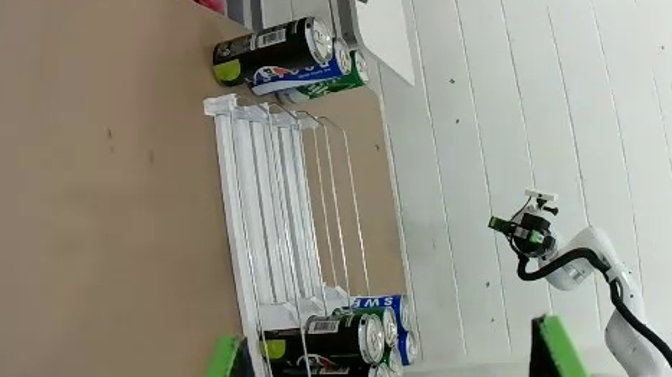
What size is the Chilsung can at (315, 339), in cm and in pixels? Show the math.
Physical size ~ 13.6 cm
Edges: (263, 341), (383, 338)
Size in the image = sqrt((383 - 263)**2 + (341 - 338)**2) = 120 px
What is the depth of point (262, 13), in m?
2.421
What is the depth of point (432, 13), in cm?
219.8
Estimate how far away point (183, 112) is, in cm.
51.4
